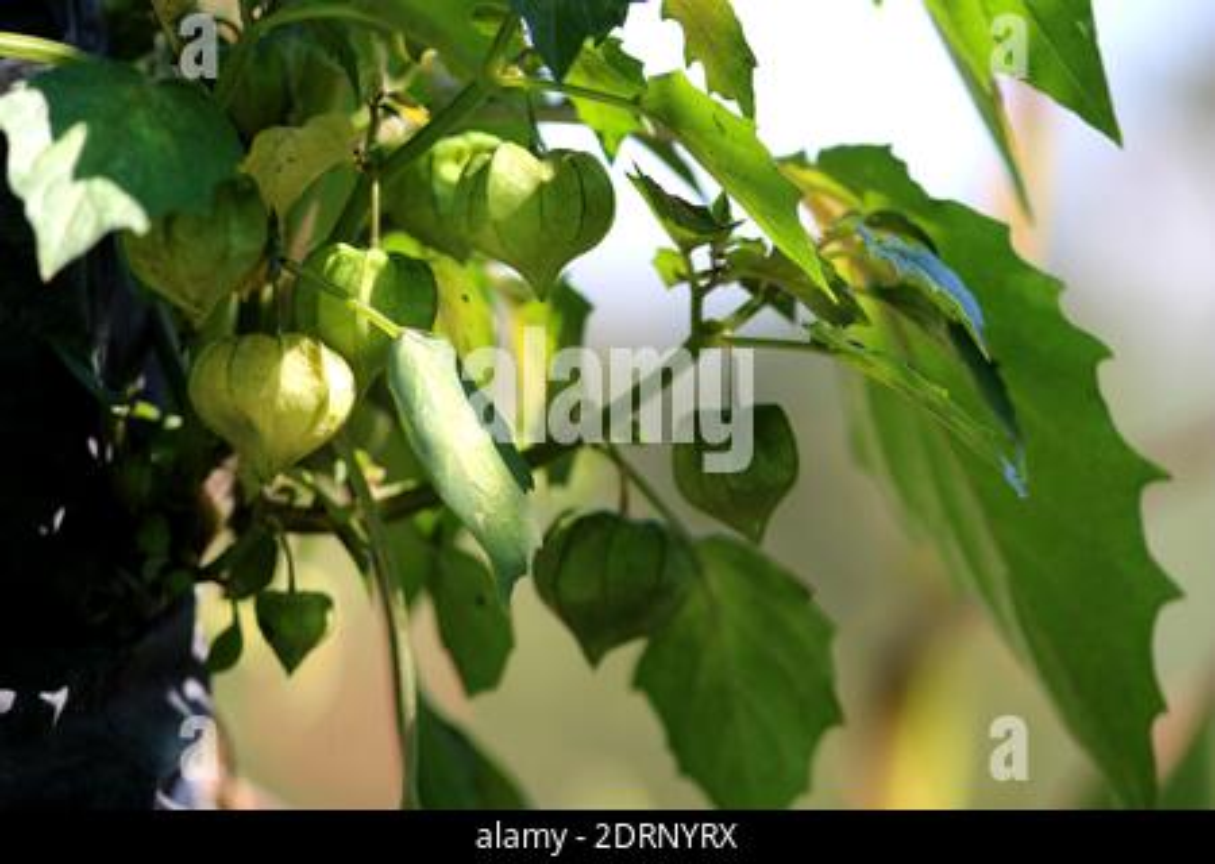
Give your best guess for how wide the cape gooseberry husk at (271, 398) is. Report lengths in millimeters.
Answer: 24 millimeters
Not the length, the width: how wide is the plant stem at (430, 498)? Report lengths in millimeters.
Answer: 3 millimeters
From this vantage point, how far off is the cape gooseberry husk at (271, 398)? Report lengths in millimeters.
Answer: 528 millimeters
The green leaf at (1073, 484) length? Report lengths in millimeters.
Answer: 129 millimeters
